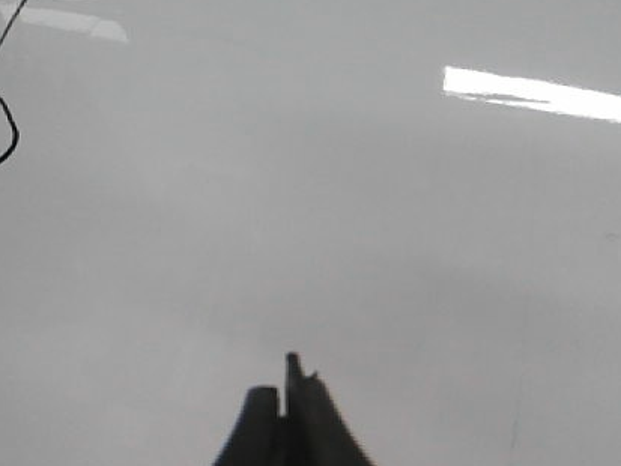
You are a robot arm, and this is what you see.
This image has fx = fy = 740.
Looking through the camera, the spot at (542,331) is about 325 millimetres away.
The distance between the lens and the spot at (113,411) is 382 millimetres.
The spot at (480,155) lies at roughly 321 millimetres from the camera.
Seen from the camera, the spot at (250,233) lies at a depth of 351 millimetres.
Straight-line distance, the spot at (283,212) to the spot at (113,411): 141 millimetres.
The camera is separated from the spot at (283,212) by 345 millimetres.
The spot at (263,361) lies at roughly 358 millimetres from the camera.
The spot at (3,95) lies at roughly 375 millimetres from the camera.
